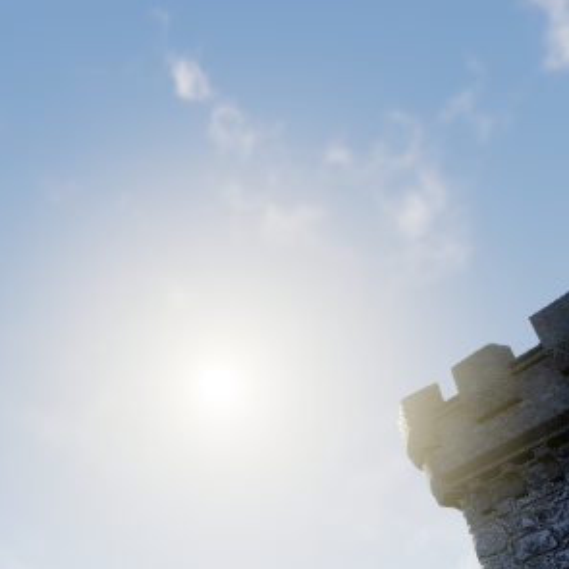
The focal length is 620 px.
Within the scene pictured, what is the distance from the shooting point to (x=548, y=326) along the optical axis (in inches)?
670

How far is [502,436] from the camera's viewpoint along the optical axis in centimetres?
1705

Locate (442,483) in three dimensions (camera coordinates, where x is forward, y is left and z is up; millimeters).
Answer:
(17707, -4308, -5717)

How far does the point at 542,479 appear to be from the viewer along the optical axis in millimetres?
16216

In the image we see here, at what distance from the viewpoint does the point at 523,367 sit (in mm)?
17503

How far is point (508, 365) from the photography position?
18.0 metres

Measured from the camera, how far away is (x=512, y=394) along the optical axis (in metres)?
17.1

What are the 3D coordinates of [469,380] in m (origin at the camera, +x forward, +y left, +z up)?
(18.04, -5.03, -2.85)

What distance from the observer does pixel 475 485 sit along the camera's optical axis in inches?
672

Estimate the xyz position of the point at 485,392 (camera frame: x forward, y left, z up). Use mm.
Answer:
(17550, -5299, -3086)

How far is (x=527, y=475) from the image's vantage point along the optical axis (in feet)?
54.3

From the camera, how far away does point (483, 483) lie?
17.2m
